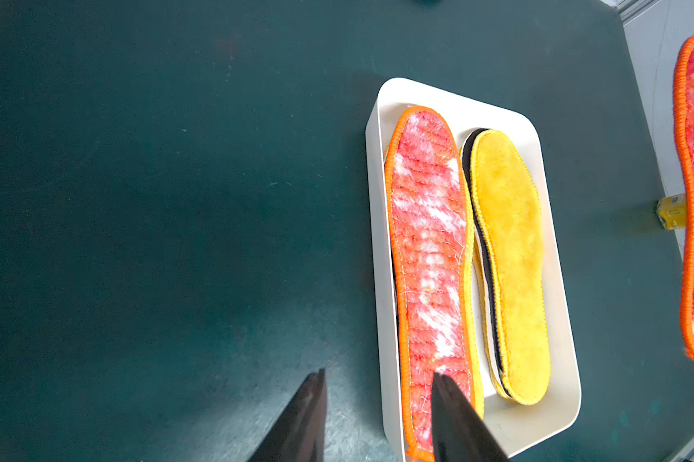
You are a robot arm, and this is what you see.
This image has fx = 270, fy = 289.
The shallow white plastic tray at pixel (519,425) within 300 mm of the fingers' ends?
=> yes
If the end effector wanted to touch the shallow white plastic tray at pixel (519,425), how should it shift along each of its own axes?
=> right 114 mm, then down 144 mm, then forward 73 mm
